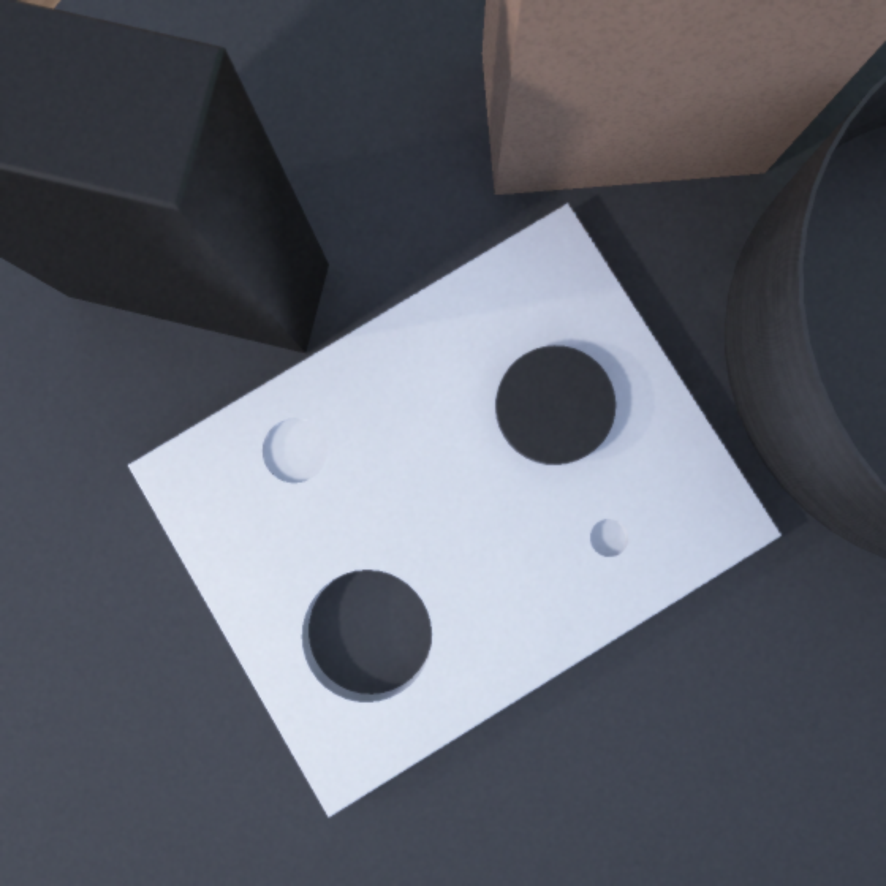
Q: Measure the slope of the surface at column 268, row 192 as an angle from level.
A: 90 deg
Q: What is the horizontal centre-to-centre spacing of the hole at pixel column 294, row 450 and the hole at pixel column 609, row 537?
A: 0.106m
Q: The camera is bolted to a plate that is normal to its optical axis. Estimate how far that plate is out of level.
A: 5 deg
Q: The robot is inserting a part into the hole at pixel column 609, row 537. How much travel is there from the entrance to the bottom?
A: 0.005m
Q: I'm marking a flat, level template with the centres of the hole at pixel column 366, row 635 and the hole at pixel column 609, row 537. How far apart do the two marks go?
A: 0.084m
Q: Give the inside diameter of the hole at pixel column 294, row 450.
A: 0.021m
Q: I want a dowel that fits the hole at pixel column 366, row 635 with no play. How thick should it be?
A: 0.042m
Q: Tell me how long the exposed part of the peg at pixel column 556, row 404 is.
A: 0.006m
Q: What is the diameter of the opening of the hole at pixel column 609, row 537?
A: 0.012m
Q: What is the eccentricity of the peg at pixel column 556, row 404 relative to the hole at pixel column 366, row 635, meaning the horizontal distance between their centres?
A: 0.096m
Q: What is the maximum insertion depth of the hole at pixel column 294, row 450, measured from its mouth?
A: 0.003m
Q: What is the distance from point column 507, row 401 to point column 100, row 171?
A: 0.144m
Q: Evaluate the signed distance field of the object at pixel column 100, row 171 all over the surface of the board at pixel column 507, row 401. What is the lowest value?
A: 0.005m
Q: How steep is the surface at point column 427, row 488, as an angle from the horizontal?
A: 0 deg
